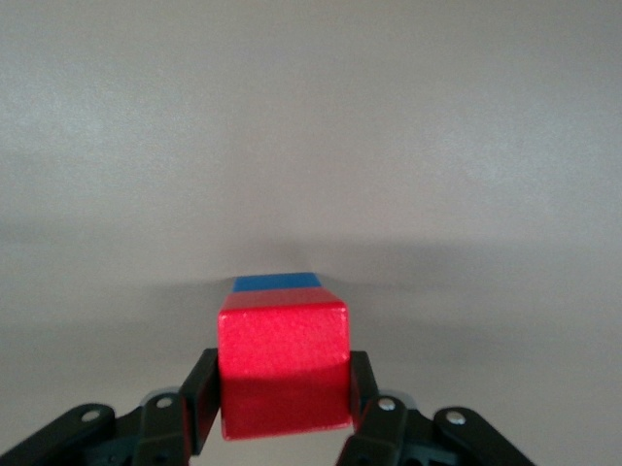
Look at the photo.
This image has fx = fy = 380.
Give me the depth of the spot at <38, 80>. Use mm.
209 millimetres

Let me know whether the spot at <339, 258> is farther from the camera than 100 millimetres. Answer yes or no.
yes

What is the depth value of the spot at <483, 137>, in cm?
24.3 centimetres

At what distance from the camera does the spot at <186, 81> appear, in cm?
21.9 centimetres

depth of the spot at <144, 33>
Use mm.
213 millimetres

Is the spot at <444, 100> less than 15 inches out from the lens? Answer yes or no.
yes

